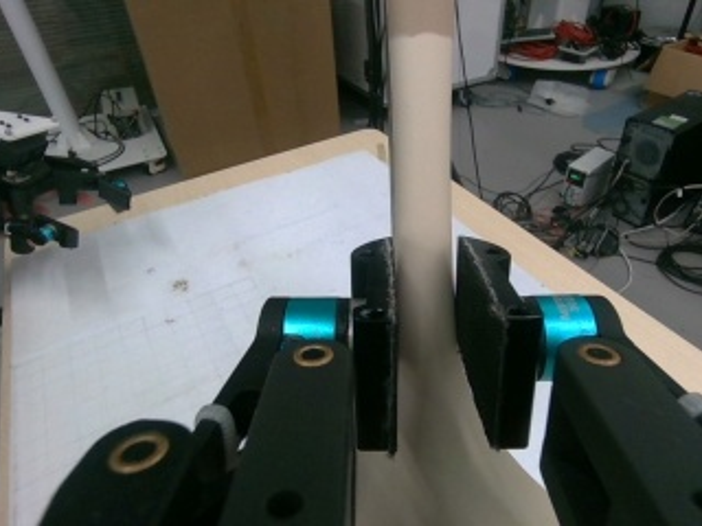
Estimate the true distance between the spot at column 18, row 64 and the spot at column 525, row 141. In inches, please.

around 93.9 inches

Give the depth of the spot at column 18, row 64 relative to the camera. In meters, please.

around 2.295 meters

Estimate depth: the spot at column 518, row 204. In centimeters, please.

around 175.7 centimeters

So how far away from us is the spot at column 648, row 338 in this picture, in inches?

around 17.8 inches

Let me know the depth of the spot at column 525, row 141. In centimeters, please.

around 215.5 centimeters

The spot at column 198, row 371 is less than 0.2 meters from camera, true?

no

